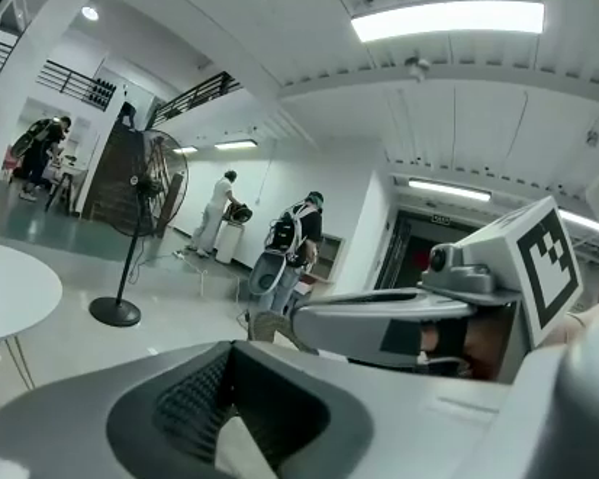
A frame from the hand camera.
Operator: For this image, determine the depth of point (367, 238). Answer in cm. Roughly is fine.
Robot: Roughly 374cm.
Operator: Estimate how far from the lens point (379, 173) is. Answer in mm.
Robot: Roughly 3534mm.
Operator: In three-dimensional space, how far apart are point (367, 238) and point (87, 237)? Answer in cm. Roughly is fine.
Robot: Roughly 400cm.
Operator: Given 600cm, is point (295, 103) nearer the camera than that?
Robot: Yes.
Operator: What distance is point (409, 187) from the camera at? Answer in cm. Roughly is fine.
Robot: Roughly 462cm.
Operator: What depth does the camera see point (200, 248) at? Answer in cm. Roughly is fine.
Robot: Roughly 354cm.
